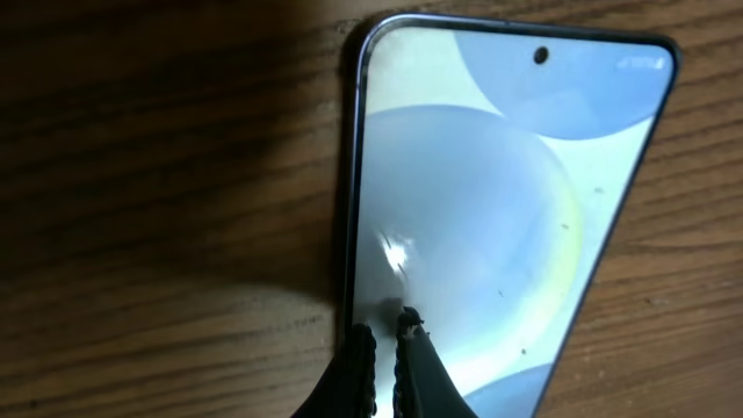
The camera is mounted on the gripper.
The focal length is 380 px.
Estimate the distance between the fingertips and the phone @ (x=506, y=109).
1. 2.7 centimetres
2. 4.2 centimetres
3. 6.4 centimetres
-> 3
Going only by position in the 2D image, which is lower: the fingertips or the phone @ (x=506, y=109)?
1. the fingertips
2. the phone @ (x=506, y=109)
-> 1
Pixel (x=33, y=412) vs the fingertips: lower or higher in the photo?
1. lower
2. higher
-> 1
